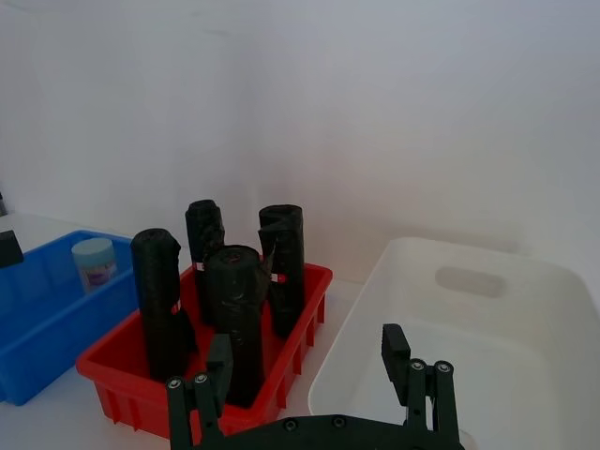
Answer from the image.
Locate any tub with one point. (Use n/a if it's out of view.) x=94, y=262
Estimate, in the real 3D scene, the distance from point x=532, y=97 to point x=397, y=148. 15.6 cm
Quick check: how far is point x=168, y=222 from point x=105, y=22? 33.2 cm
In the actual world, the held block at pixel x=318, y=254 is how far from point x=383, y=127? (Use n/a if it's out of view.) n/a
